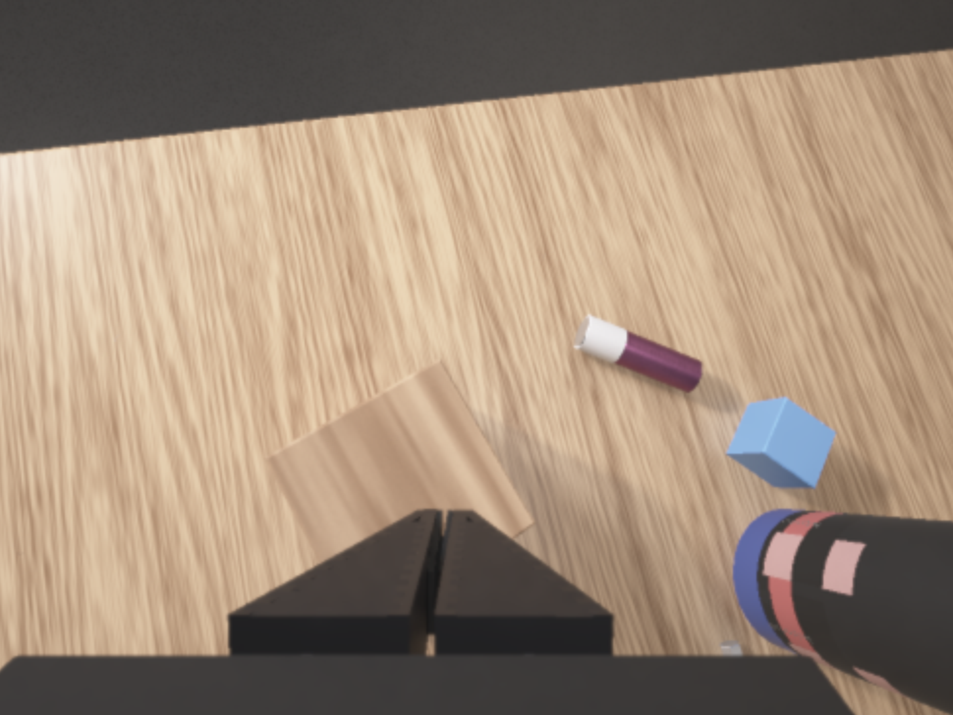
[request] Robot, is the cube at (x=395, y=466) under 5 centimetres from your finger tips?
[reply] Yep
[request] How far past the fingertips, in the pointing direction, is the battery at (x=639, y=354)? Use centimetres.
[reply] 8.9 centimetres
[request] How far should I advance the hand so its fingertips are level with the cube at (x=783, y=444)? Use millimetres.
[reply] 77 millimetres
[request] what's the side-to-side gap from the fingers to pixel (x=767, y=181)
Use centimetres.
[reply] 14.4 centimetres right
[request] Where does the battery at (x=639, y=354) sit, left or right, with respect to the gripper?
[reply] Right
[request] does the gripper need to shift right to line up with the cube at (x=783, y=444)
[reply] Yep
